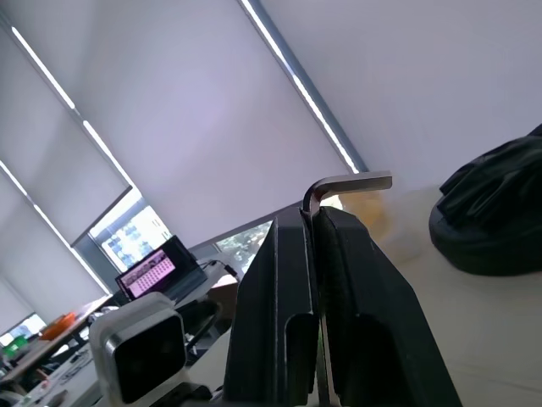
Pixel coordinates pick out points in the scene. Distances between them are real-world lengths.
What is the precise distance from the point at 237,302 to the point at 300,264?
14 mm

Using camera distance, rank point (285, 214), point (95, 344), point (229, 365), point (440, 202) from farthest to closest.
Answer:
point (440, 202) → point (95, 344) → point (285, 214) → point (229, 365)

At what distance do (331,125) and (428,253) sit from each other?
0.73 metres

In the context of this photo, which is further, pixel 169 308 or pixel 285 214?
pixel 169 308

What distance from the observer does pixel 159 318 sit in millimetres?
192

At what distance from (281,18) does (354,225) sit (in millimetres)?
1094

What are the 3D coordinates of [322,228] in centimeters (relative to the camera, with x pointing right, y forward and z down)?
(1.4, 8.5, 0.6)

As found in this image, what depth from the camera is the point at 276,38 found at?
110.1 centimetres

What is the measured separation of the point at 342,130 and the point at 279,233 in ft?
3.62

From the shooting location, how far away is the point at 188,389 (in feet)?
0.64

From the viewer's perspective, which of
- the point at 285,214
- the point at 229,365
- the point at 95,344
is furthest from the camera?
the point at 95,344

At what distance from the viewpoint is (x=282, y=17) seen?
1.01 metres

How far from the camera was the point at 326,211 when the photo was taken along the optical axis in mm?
89

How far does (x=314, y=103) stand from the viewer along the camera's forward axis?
44.93 inches

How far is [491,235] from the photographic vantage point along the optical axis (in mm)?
385

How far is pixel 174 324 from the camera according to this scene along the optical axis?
19.8 centimetres

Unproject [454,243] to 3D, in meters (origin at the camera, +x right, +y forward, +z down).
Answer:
(0.239, 0.424, 0.051)

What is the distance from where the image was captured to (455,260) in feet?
1.41

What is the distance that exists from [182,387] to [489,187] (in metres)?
0.44

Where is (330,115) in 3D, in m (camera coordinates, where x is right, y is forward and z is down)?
(0.215, 1.131, -0.298)

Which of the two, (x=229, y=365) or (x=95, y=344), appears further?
(x=95, y=344)

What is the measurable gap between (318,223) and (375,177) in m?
0.03

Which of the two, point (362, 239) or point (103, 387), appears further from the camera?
point (103, 387)
